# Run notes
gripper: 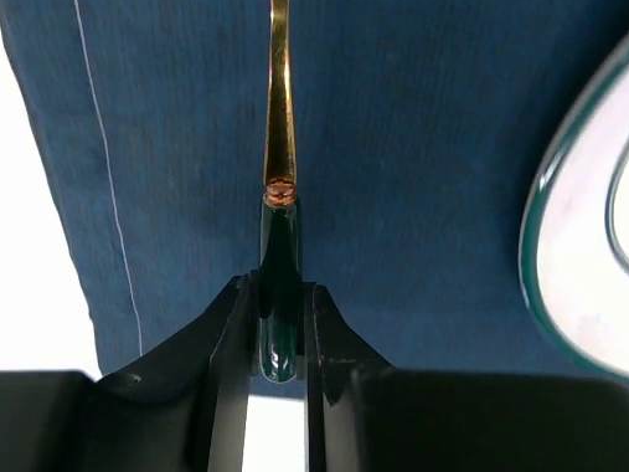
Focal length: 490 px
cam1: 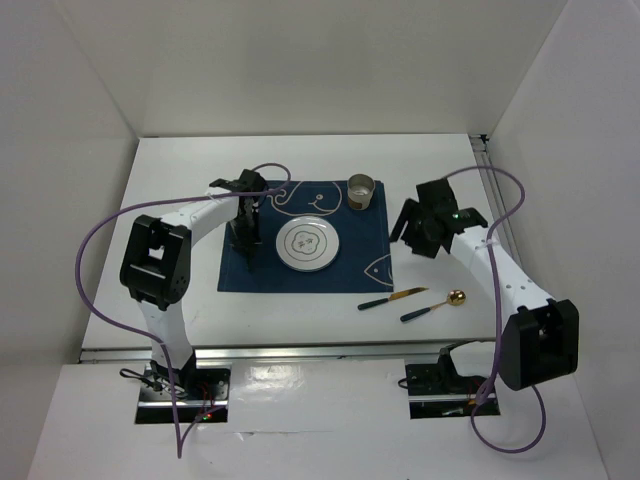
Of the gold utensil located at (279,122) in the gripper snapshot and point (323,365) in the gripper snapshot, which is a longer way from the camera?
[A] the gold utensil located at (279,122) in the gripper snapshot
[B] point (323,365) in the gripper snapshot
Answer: A
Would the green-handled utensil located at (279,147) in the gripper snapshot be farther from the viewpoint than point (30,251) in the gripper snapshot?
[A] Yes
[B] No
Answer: B
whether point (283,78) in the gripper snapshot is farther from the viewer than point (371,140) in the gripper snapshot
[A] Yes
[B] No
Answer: B
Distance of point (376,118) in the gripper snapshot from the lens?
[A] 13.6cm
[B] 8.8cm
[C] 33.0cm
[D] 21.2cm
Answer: A
